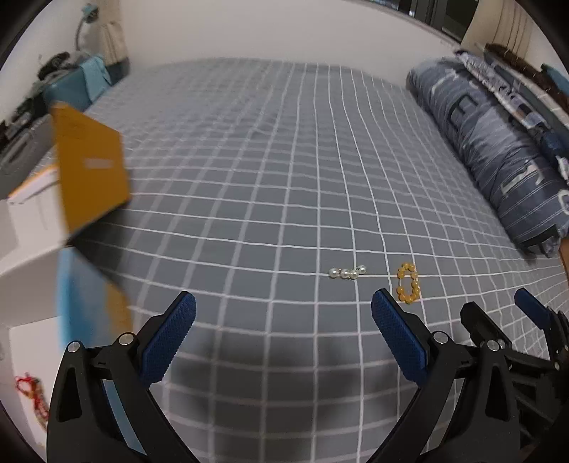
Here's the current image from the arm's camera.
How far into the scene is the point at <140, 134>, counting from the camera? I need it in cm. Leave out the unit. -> 43.7
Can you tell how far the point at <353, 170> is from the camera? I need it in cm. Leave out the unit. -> 40.3
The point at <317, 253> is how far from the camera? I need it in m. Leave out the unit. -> 0.274
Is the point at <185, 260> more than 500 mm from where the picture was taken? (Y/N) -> N
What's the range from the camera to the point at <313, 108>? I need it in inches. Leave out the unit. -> 22.2
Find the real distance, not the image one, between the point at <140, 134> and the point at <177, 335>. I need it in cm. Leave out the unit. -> 56.6
